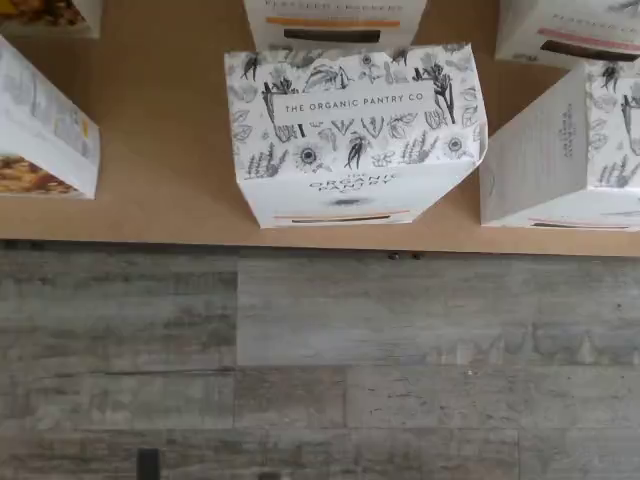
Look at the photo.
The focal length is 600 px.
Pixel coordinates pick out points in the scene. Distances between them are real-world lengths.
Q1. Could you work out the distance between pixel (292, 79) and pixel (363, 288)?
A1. about 0.280m

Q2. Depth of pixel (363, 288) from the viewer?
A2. about 0.539m

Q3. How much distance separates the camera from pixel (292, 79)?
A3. about 0.288m

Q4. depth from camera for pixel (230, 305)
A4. about 0.533m

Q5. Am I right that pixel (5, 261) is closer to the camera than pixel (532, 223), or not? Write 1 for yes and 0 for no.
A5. 0

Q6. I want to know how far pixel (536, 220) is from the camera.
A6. about 0.414m

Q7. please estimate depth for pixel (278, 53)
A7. about 0.293m

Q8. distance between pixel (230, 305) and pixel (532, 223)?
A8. about 0.262m

